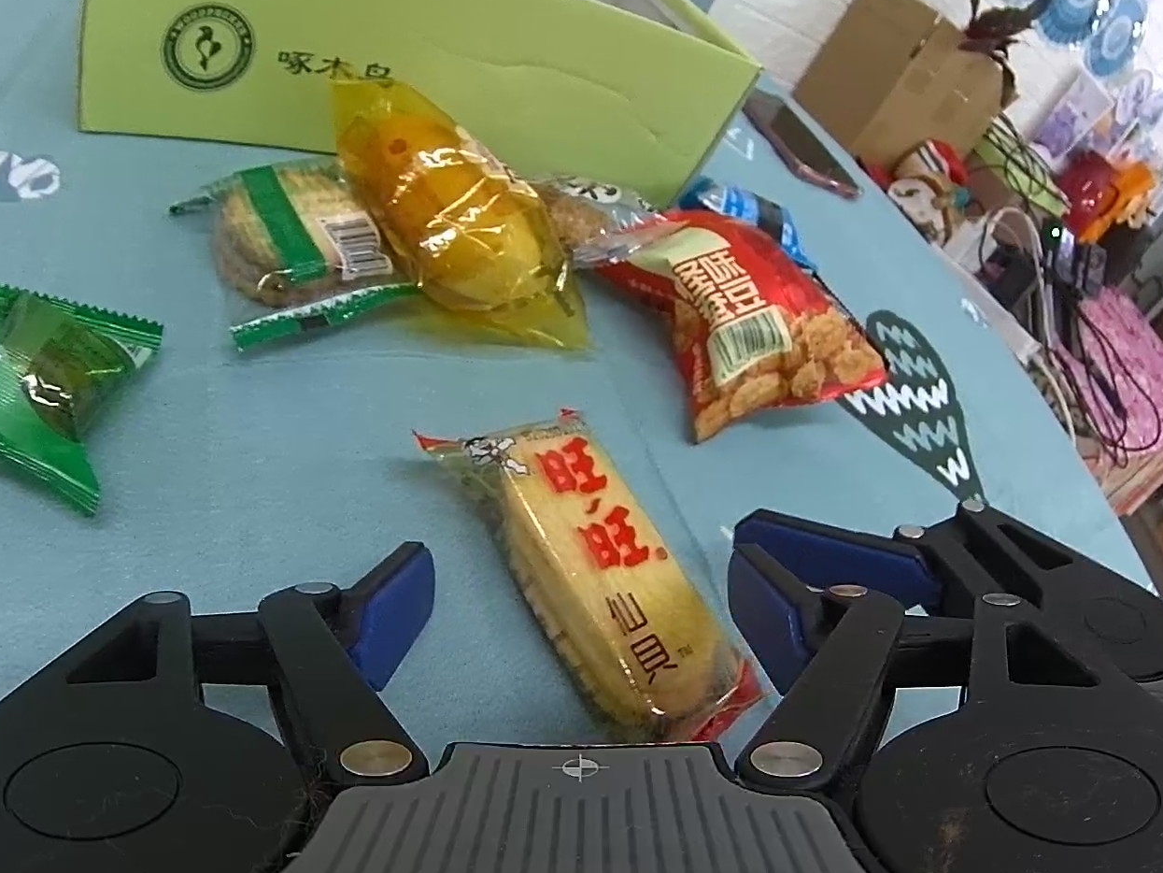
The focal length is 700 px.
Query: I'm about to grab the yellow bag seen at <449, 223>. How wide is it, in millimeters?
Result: Approx. 45 millimeters
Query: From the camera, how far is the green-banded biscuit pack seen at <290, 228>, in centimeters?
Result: Approx. 19.2 centimeters
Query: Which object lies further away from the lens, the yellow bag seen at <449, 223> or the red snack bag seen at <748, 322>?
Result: The red snack bag
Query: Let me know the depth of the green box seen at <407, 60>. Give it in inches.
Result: Approx. 9.3 inches
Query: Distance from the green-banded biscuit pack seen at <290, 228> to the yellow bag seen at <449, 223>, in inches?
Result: Approx. 1.9 inches
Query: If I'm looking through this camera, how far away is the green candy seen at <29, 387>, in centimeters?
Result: Approx. 11.3 centimeters
